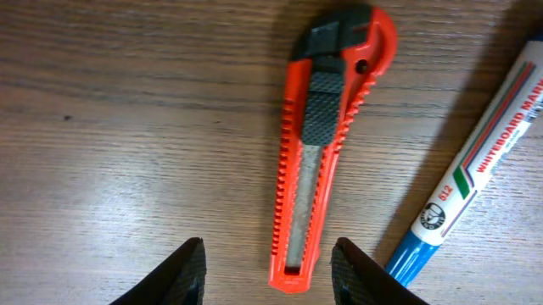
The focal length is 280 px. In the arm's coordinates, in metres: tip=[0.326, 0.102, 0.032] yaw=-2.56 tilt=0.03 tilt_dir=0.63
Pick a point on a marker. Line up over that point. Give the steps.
Marker: pixel (513, 109)
Where the gripper would land: (272, 192)
Error right in the image ≈ 0.090 m
Error up in the image ≈ 0.042 m
Image right, in the arm's axes = (cos(yaw), sin(yaw)) = (cos(-2.56), sin(-2.56)) = (-0.836, -0.549)
Image up, in the arm's axes = (-sin(yaw), cos(yaw)) = (0.549, -0.836)
Move = error right × image right + error up × image up = 0.090 × (-0.836, -0.549) + 0.042 × (0.549, -0.836) = (-0.052, -0.085) m
Target = tip + move = (0.326, 0.102) + (-0.052, -0.085) = (0.274, 0.017) m
Length of the move = √((-0.052)² + (-0.085)²) = 0.100 m
Lined up before the move (within 0.02 m)? 0.100 ≥ 0.02, so no
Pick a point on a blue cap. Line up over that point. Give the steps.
Blue cap: pixel (413, 252)
Where the gripper would land: (272, 192)
Error right in the image ≈ 0.071 m
Error up in the image ≈ -0.034 m
Image right, in the arm's axes = (cos(yaw), sin(yaw)) = (cos(-2.56), sin(-2.56)) = (-0.836, -0.549)
Image up, in the arm's axes = (-sin(yaw), cos(yaw)) = (0.549, -0.836)
Move = error right × image right + error up × image up = 0.071 × (-0.836, -0.549) + (-0.034) × (0.549, -0.836) = (-0.078, -0.011) m
Target = tip + move = (0.326, 0.102) + (-0.078, -0.011) = (0.248, 0.091) m
Length of the move = √((-0.078)² + (-0.011)²) = 0.079 m
Lined up before the move (within 0.02 m)? 0.079 ≥ 0.02, so no
